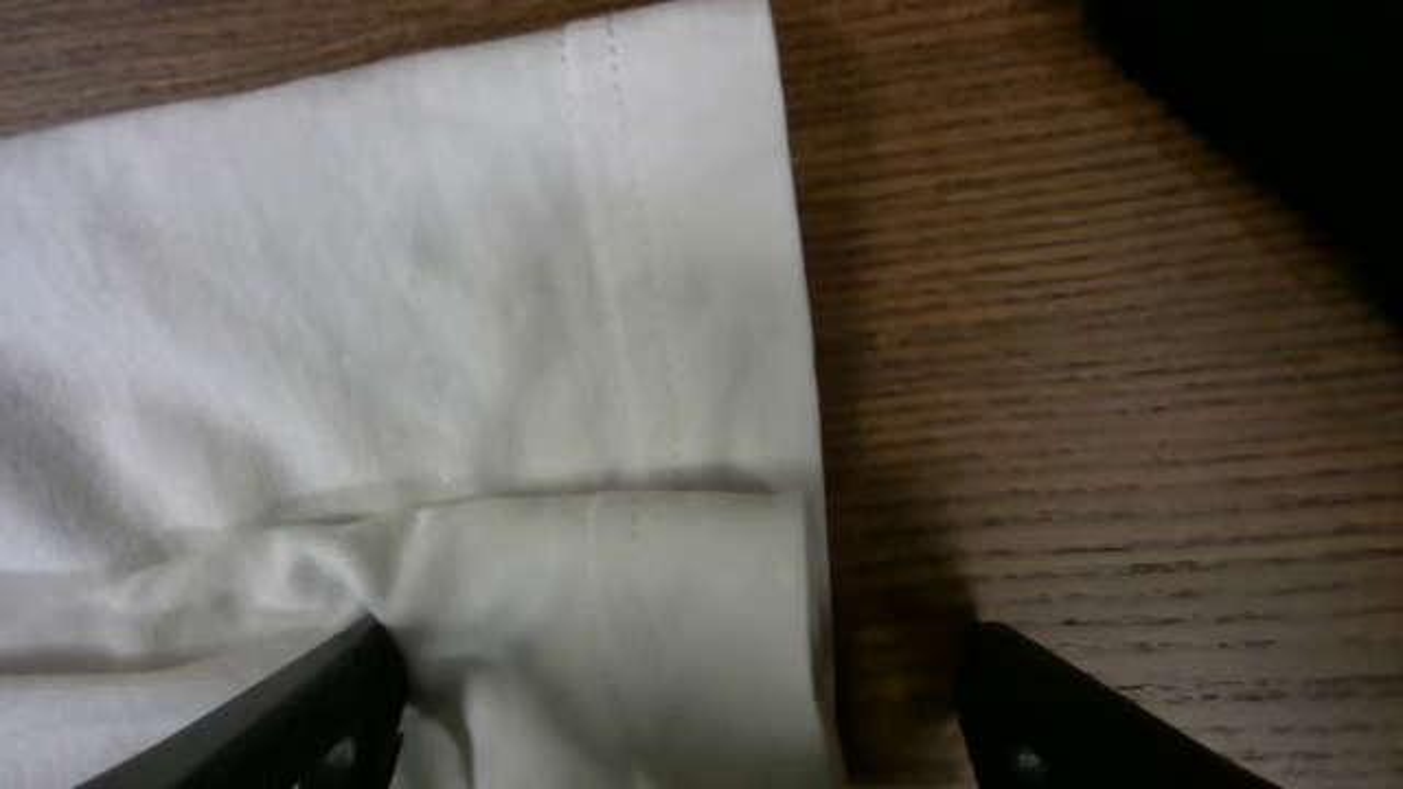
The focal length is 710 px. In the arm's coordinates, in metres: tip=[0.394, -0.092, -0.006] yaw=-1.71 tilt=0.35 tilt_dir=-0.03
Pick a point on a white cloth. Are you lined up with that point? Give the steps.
White cloth: at (402, 288)
Where the gripper would land: (693, 653)
Offset right in the image ≈ -0.040 m
Offset up in the image ≈ 0.048 m
Image right, in the arm's axes = (cos(yaw), sin(yaw)) = (cos(-1.71), sin(-1.71)) = (-0.139, -0.990)
Image up, in the arm's axes = (-sin(yaw), cos(yaw)) = (0.990, -0.139)
Move = offset right * image right + offset up * image up = -0.040 * (-0.139, -0.990) + 0.048 * (0.990, -0.139) = (0.053, 0.033) m
New position = tip + move = (0.394, -0.092) + (0.053, 0.033) = (0.447, -0.059) m
Distance to move = sqrt(0.053^2 + 0.033^2) = 0.062 m
Lined up (within 0.02 m)? 0.062 >= 0.02, so no
